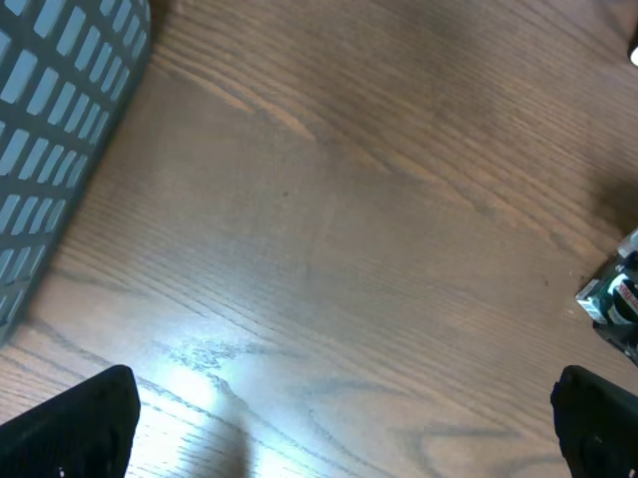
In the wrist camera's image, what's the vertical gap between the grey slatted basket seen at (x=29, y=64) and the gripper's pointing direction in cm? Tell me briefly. Approximately 5.7cm up.
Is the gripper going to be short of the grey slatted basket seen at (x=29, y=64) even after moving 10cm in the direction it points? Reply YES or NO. YES.
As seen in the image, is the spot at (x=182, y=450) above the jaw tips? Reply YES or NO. NO.
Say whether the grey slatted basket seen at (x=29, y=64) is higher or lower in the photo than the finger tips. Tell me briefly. In the photo, the grey slatted basket seen at (x=29, y=64) appears higher than the finger tips.
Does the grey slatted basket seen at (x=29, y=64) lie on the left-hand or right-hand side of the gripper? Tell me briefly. Left for the grey slatted basket seen at (x=29, y=64).
